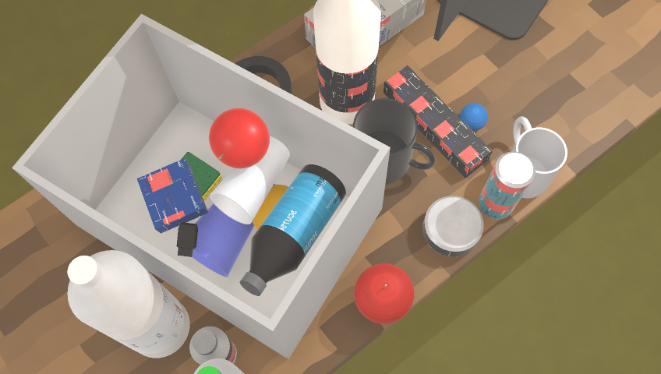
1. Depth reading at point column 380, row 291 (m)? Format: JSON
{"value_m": 0.932}
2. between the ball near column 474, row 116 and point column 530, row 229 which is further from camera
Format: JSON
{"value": "point column 530, row 229"}
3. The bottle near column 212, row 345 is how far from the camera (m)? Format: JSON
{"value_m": 0.880}
